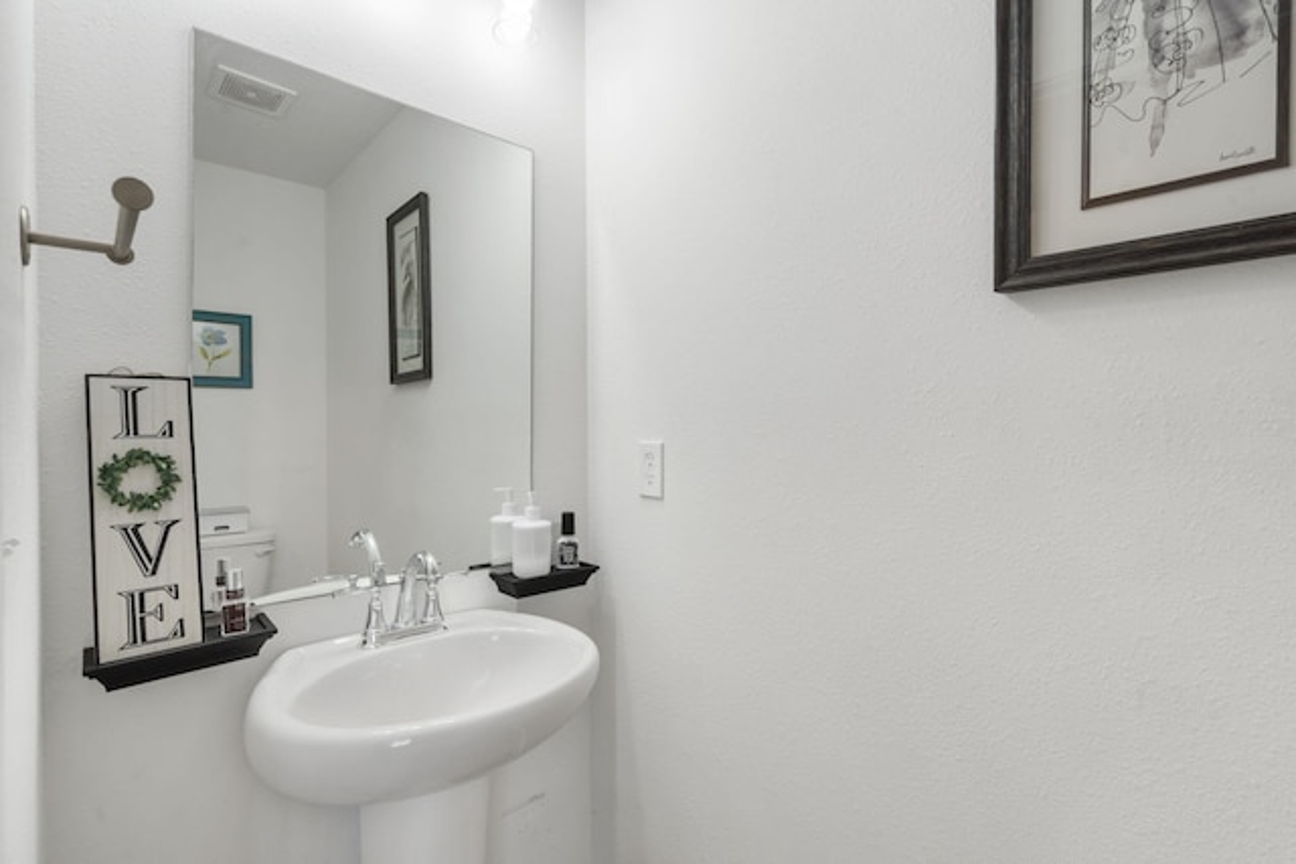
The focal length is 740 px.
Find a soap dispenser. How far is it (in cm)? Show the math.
Pixel: (531, 543)
Edges: (529, 577), (533, 492)
Span in pixels = sqrt((533 - 529)^2 + (577 - 492)^2) = 85 px
Actual span: about 18.2 cm
Distance = focal length * actual span / span in pixels = 740 * 18.2 / 85 = 158.4 cm
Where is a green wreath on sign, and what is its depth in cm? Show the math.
Pixel: (126, 466)
Edges: (100, 478), (179, 480)
Span in pixels = sqrt((179 - 100)^2 + (480 - 478)^2) = 79 px
Actual span: about 12.3 cm
Distance = focal length * actual span / span in pixels = 740 * 12.3 / 79 = 115.2 cm
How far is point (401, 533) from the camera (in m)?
1.53
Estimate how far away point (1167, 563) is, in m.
0.98
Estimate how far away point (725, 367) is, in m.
1.46
